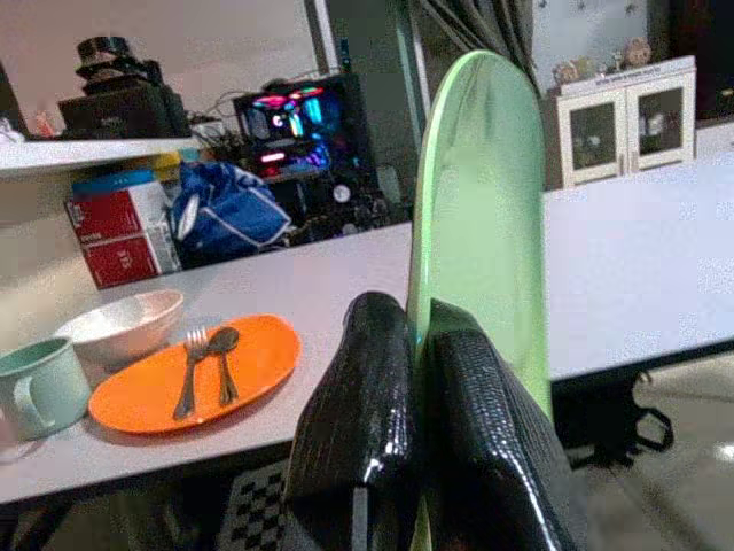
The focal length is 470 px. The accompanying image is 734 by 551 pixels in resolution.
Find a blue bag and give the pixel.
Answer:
[224, 212]

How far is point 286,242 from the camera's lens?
3.723 ft

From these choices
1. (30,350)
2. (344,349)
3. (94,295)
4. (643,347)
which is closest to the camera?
(344,349)

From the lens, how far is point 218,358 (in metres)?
0.528

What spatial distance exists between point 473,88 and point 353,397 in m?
0.116

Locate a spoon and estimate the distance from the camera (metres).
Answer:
(225, 340), 0.562 metres

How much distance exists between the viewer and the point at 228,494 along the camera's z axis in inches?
39.25

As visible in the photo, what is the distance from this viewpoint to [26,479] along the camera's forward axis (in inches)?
15.85

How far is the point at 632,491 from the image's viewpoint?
1.031m

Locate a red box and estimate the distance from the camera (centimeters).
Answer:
[114, 247], 103.5 centimeters

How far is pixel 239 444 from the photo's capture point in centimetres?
38.4

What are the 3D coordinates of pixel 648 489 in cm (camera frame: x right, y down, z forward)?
(61.0, 47.3, 102.4)

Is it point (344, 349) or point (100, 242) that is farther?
point (100, 242)

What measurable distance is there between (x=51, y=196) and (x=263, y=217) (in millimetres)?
440

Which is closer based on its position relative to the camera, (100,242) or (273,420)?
(273,420)

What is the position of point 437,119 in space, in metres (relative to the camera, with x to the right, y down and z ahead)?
(0.015, -0.035, 0.106)

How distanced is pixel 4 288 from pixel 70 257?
19.0cm

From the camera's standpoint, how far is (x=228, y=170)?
113.5 cm

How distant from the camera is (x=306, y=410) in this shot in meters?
0.070

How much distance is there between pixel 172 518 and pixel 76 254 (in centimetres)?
61.0
